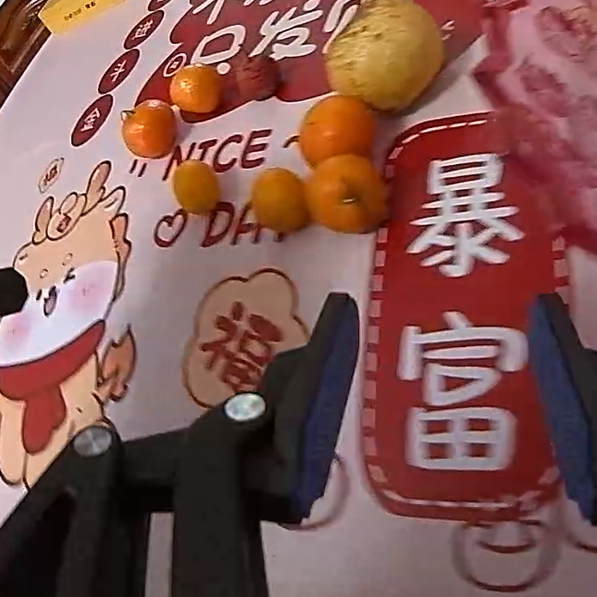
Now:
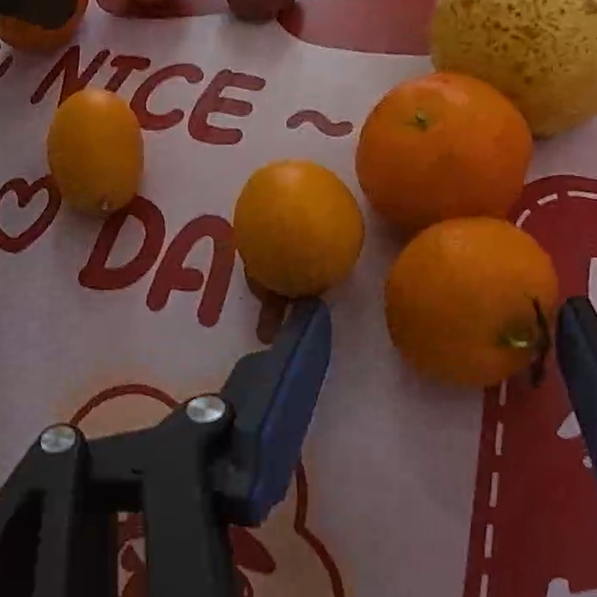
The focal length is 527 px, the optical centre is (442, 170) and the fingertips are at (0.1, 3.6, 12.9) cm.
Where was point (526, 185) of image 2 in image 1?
[399, 134]
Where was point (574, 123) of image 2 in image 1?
[408, 95]
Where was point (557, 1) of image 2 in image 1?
[359, 42]
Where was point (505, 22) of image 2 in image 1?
[341, 64]
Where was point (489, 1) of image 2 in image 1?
[334, 56]
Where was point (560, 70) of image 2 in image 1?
[373, 74]
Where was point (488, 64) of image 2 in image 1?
[344, 86]
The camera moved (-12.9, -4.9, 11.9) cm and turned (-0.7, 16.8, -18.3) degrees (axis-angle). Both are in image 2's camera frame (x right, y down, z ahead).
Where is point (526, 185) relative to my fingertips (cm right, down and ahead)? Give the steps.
Same point in image 1: (399, 134)
Lens distortion: small
Without the rotation = (399, 134) rotated by (0.7, -16.8, 18.3) degrees = (254, 87)
Parallax in x = 254 − 526 = -272 px
Pixels from centre = 254 − 442 = -188 px
Depth = (focal length × move right − pixels from centre × move ahead) / parallax = (527 × (-12.9) − (-188) × 11.9) / (-272) = (-6798.3 − (-2237.2)) / (-272) = -4561.1 / (-272) = 16.8 cm
Right of the camera = (x − centre x) × depth / focal length = (526 − 442) × 16.8 / 527 = 2.7 cm
Down from the camera = (y − centre y) × depth / focal length = (185 − 170) × 16.8 / 527 = 0.5 cm
From the fingertips = (right, down, depth) − fingertips = (2.7, 0.5, 16.8) − (0.1, 3.6, 12.9) = (2.6, -3.1, 3.9) cm
Would the fingertips close on that exact spot? no
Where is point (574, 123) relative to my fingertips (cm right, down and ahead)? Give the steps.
Same point in image 1: (408, 95)
Lens distortion: small
Without the rotation = (408, 95) rotated by (0.7, -16.8, 18.3) degrees = (277, 51)
Parallax in x = 277 − 574 = -297 px
Pixels from centre = 277 − 442 = -165 px
Depth = (focal length × move right − pixels from centre × move ahead) / parallax = (527 × (-12.9) − (-165) × 11.9) / (-297) = (-6798.3 − (-1963.5)) / (-297) = -4834.8 / (-297) = 16.3 cm
Right of the camera = (x − centre x) × depth / focal length = (574 − 442) × 16.3 / 527 = 4.1 cm
Down from the camera = (y − centre y) × depth / focal length = (123 − 170) × 16.3 / 527 = -1.5 cm
From the fingertips = (right, down, depth) − fingertips = (4.1, -1.5, 16.3) − (0.1, 3.6, 12.9) = (4.0, -5.1, 3.4) cm
Would the fingertips close on that exact spot? no
